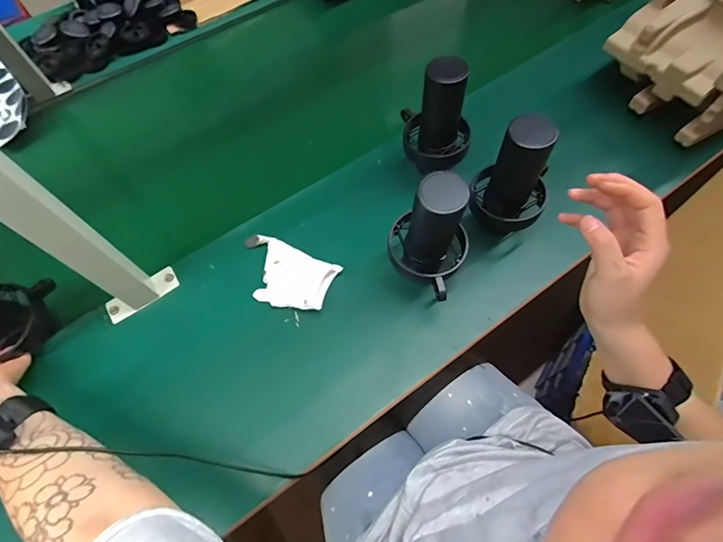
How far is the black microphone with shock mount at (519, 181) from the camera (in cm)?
49.7
